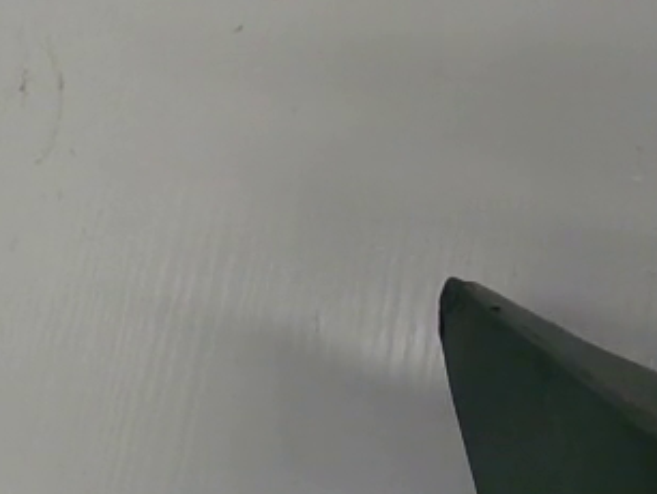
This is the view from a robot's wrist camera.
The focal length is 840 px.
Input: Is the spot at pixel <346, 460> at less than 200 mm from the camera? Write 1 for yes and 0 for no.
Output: 0
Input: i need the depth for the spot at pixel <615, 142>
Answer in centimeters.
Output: About 24.5 cm.
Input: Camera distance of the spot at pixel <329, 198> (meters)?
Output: The depth is 0.261 m.
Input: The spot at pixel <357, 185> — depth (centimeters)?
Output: I'd say 26.0 cm.
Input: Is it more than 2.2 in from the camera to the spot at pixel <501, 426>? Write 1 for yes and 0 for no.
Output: 1
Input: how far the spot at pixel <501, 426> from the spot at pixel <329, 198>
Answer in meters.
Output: The distance is about 0.142 m.
